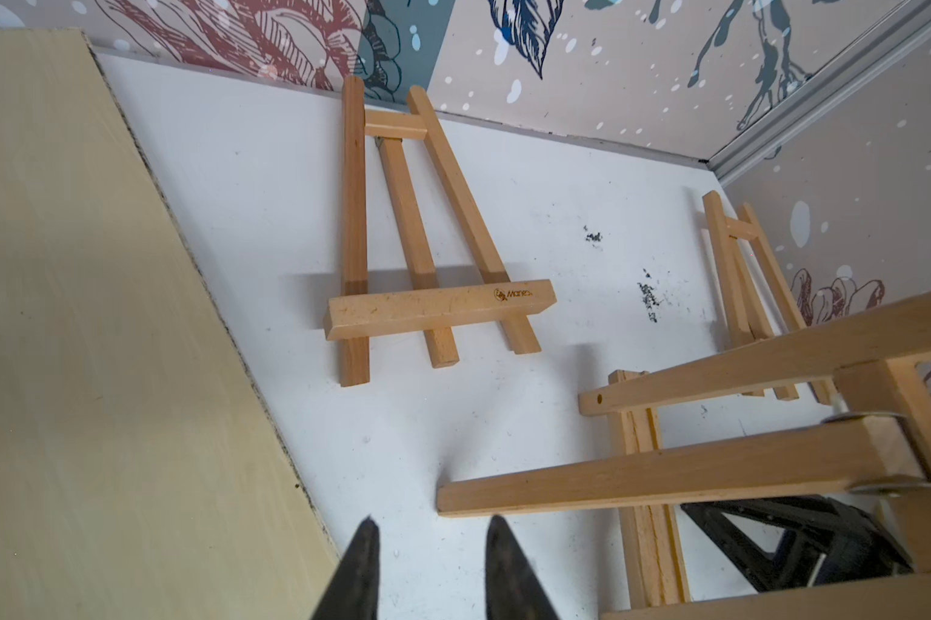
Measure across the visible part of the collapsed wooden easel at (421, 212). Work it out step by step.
Real size ≈ 23.0 cm
Endpoints: (403, 113), (449, 365)
Size in the image = √((449 − 403)² + (365 − 113)²) = 256 px
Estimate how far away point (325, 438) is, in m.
0.278
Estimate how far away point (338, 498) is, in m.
0.266
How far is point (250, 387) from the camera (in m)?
0.251
